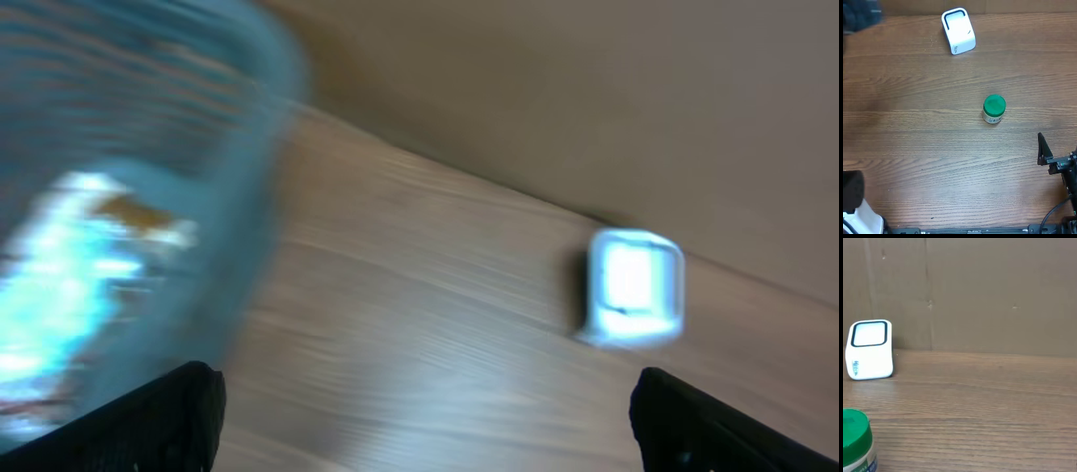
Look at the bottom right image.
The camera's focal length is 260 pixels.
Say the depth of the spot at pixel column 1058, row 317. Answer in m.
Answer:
0.578 meters
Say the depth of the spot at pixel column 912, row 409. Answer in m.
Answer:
0.431 meters
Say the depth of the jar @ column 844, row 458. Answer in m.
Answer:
0.239 meters
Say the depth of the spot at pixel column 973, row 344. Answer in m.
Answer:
0.636 meters
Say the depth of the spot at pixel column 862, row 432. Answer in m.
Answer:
0.257 meters
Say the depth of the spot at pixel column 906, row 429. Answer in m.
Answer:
0.385 meters
